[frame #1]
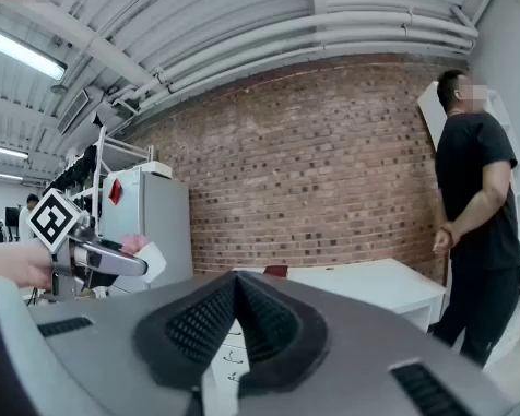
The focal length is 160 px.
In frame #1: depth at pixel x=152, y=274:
22.1cm
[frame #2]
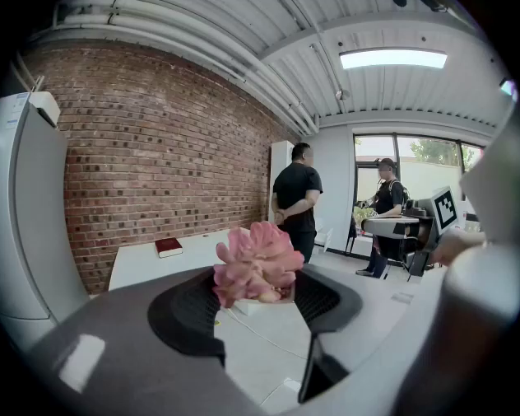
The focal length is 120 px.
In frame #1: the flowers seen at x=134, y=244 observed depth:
22.2cm
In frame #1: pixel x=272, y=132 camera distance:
129.1cm
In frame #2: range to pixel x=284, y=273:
7.8cm
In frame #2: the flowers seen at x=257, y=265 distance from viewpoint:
7.8cm
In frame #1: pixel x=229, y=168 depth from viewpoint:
137.5cm
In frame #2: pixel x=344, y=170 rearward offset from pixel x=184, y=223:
124.8cm
